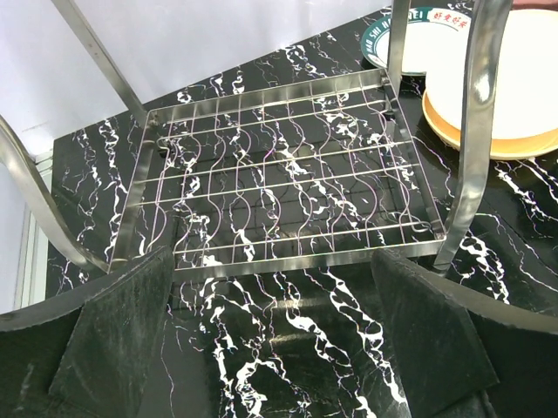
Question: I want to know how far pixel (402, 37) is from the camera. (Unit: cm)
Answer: 42.5 cm

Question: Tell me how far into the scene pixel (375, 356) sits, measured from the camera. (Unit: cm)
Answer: 35.2 cm

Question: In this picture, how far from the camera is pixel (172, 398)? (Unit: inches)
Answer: 14.4 in

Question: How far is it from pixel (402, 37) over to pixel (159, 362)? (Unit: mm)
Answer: 493 mm

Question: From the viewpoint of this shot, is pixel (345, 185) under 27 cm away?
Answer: no

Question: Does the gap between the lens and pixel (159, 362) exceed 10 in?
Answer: yes

